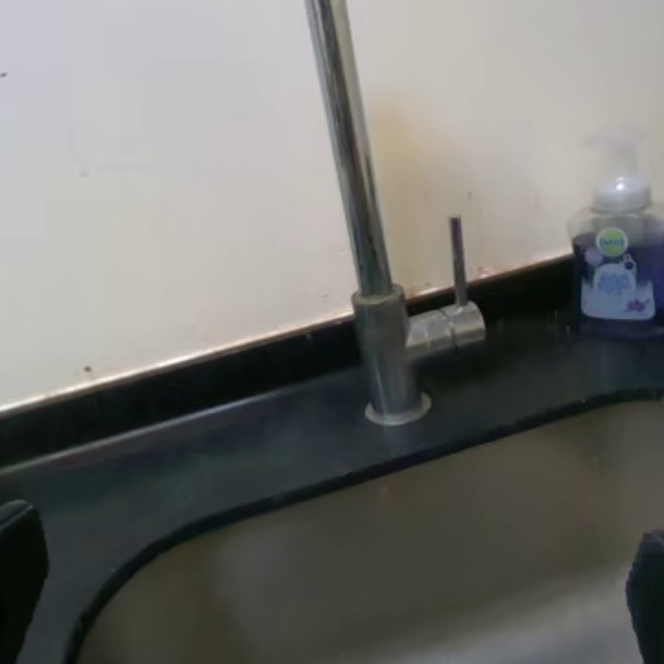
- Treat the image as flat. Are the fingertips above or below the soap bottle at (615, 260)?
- Below
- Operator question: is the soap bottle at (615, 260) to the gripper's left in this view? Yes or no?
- No
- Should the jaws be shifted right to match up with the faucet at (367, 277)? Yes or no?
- Yes
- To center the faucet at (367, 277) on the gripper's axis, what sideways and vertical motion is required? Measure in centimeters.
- 1.5 centimeters right; 7.9 centimeters down
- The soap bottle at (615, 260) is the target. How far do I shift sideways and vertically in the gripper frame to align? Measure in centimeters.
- 20.6 centimeters right; 9.1 centimeters down
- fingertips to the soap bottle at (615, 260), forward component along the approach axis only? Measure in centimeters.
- 37.0 centimeters
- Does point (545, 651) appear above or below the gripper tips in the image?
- Below
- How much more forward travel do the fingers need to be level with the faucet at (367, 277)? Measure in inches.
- 12.0 inches
